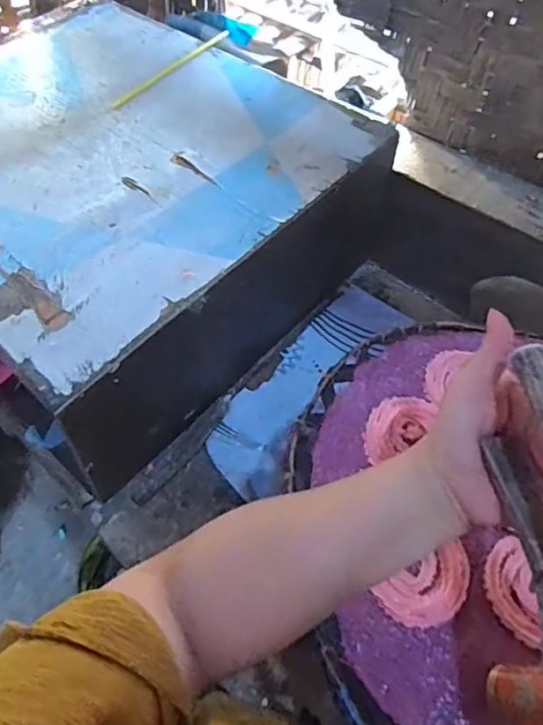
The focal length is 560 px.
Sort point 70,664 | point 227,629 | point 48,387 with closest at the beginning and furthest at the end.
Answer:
1. point 70,664
2. point 227,629
3. point 48,387

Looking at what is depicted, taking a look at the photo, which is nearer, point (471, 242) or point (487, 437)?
point (487, 437)

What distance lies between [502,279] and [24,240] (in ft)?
2.008

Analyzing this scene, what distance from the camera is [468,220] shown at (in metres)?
0.754

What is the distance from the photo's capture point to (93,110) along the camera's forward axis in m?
0.698

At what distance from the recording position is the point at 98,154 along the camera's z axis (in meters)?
0.658

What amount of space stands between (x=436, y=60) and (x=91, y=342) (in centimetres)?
67.4

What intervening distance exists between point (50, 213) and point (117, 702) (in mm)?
493

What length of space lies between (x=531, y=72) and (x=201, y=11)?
26.58 inches

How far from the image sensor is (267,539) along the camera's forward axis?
36.2cm

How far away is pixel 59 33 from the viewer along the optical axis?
823mm

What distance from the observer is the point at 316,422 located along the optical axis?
0.496m

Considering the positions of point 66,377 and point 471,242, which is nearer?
point 66,377

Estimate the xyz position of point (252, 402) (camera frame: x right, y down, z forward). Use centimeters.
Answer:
(-2.7, 4.7, 74.6)

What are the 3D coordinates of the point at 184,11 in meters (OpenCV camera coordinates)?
(-0.180, -0.741, 1.057)

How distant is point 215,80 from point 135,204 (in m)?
0.271

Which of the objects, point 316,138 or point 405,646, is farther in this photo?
point 316,138

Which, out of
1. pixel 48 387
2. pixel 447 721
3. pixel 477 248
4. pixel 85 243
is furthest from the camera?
pixel 477 248

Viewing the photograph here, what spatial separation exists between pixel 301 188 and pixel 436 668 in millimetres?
446

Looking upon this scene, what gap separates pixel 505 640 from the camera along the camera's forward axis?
1.402 feet

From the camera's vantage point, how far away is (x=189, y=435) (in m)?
0.707

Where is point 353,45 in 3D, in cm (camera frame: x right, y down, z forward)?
(15.9, -61.2, 101.1)

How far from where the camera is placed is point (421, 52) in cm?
81.2
